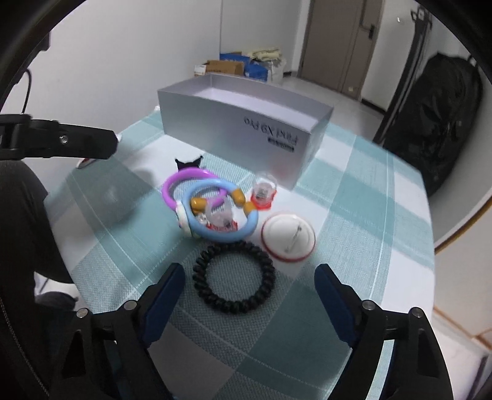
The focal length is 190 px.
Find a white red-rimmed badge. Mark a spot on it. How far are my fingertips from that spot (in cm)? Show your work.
Where the fingertips would meet: pixel (252, 265), depth ≈ 12.9 cm
White red-rimmed badge: pixel (288, 237), depth ≈ 13.8 cm
Ahead = object depth - fingertip depth = 13.8 - 12.9 = 0.9 cm
Right of the fingertips ≈ 2.7 cm
Down from the fingertips ≈ -1.9 cm
Total distance = √(ahead² + right² + down²) = √(0.9² + 2.7² + (-1.9)²) = 3.4 cm
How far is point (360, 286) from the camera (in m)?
0.118
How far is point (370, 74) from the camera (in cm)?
139.2
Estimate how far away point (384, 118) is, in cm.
69.1
